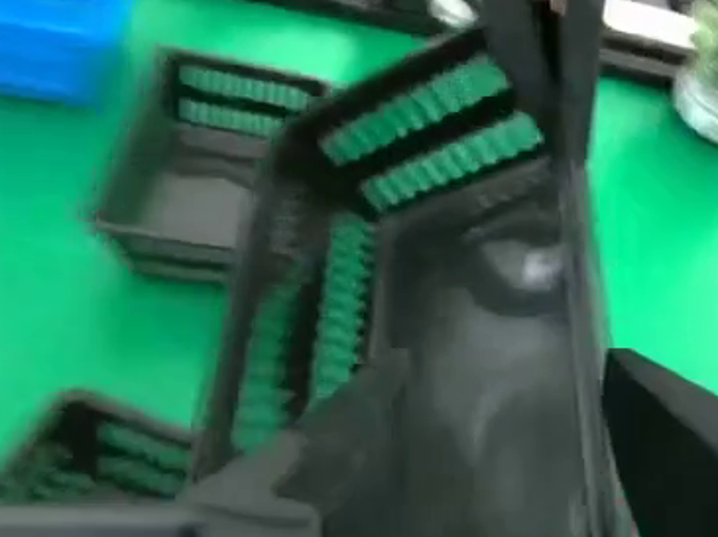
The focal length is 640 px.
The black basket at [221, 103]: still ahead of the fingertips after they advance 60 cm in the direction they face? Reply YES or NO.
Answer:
NO
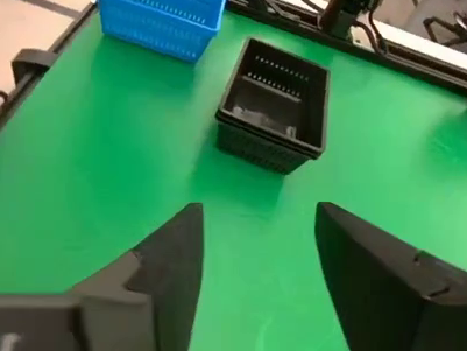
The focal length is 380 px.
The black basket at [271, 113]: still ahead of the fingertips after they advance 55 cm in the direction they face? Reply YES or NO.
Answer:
NO
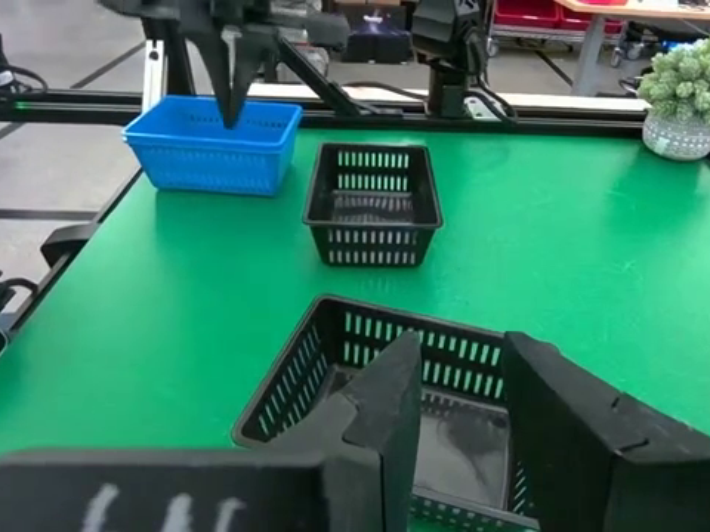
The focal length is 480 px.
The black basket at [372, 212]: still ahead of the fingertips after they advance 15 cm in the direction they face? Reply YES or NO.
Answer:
YES
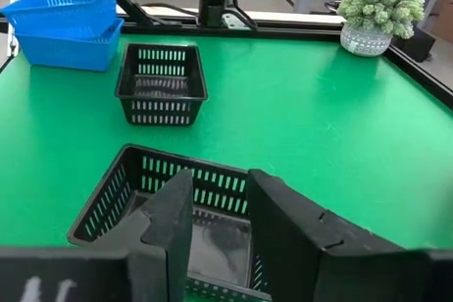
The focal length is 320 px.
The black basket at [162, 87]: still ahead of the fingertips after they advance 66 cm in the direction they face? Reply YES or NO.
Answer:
NO
